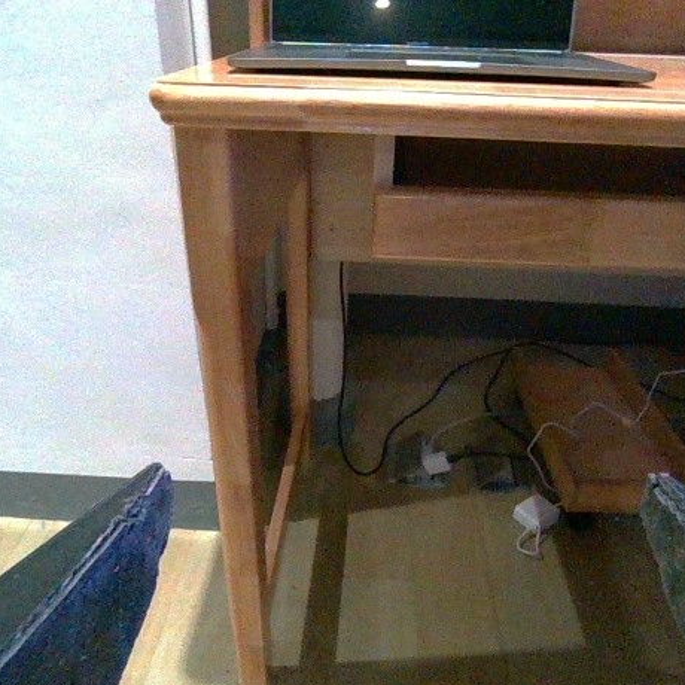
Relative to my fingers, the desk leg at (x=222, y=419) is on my left.
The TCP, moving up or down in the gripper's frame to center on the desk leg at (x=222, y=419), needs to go 23.3 cm down.
